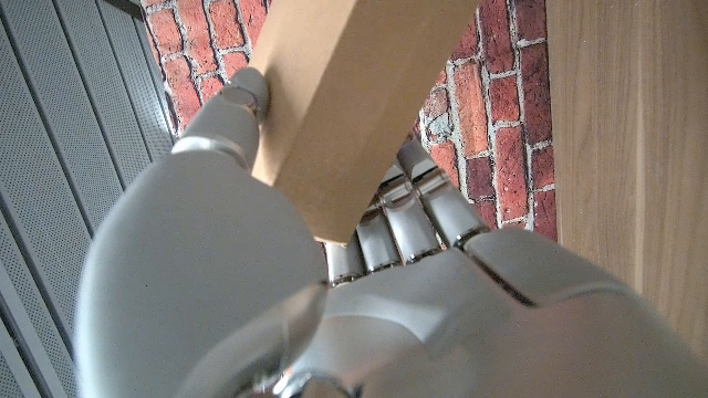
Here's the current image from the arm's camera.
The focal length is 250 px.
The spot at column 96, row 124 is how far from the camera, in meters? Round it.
1.11 meters.
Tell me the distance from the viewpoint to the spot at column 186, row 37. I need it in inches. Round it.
22 inches.
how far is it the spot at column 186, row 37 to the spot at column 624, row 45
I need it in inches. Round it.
31 inches.
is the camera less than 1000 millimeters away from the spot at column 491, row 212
Yes.
